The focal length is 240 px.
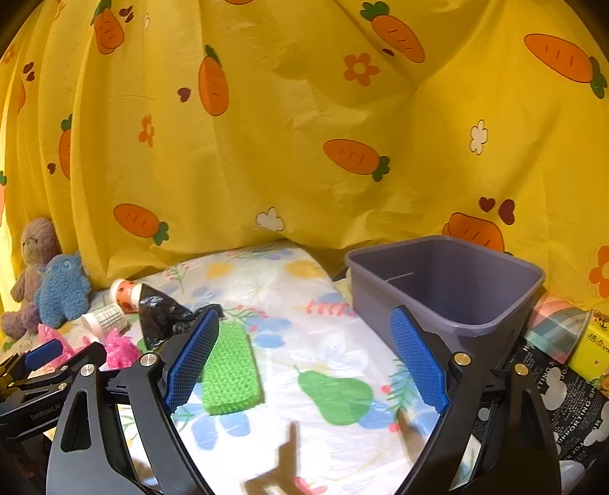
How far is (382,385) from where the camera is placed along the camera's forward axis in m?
0.202

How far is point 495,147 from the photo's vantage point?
0.299 m

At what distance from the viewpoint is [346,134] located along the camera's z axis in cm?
50.7

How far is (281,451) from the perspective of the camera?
0.150m

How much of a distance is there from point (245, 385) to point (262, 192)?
1.203 feet

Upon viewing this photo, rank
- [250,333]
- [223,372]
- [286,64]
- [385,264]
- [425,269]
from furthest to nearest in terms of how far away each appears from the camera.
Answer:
[286,64], [425,269], [385,264], [250,333], [223,372]

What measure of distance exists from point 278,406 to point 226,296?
0.240 m

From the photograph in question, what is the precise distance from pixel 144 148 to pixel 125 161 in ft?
0.205

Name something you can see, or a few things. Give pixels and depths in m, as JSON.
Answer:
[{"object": "grey bin", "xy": [451, 282], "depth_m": 0.380}]

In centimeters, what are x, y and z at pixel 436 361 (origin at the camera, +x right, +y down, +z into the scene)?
(4.6, 4.0, 6.6)

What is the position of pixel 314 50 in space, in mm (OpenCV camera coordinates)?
(24, -441, 398)

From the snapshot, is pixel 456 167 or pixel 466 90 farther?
pixel 456 167

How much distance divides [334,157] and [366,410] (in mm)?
509

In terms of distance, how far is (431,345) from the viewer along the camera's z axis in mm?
75

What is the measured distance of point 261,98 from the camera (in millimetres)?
460

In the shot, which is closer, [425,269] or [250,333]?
[250,333]

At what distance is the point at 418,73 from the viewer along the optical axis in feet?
1.303

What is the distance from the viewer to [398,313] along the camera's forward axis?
0.100 metres
